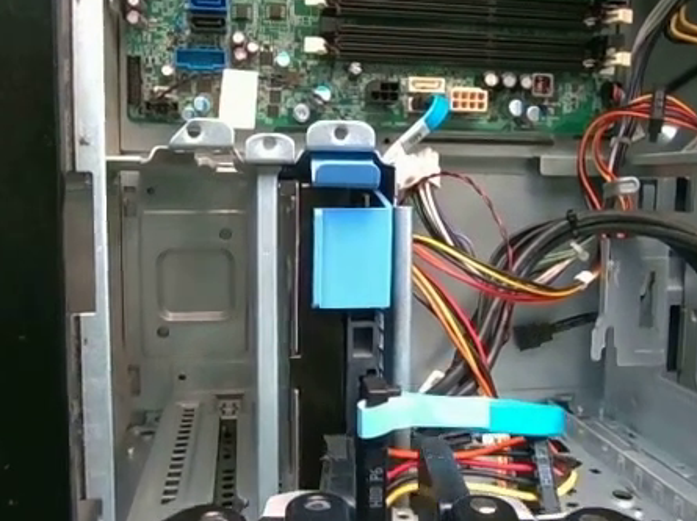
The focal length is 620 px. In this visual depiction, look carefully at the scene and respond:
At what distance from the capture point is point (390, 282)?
170mm

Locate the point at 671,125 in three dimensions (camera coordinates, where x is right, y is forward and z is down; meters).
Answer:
(0.153, 0.290, -0.064)

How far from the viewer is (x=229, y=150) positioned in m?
0.155

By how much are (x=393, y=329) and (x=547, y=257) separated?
169 mm

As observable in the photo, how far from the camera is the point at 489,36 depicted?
295mm

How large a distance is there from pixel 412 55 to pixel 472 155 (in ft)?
0.201

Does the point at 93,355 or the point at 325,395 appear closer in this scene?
the point at 93,355

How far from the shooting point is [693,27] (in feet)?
0.913

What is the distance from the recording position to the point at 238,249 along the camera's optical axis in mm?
307

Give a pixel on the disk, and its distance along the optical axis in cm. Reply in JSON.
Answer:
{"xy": [353, 255], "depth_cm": 16.0}

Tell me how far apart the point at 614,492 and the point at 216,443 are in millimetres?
163

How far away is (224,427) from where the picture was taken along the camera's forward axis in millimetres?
272

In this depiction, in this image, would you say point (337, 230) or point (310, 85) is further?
point (310, 85)

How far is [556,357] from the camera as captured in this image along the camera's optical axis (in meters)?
0.346

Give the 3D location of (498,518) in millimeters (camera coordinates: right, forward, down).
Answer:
(26, 108, 44)

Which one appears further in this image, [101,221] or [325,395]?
[325,395]

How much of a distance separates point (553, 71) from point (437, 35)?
0.208 ft

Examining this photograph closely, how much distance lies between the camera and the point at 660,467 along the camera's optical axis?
10.82 inches
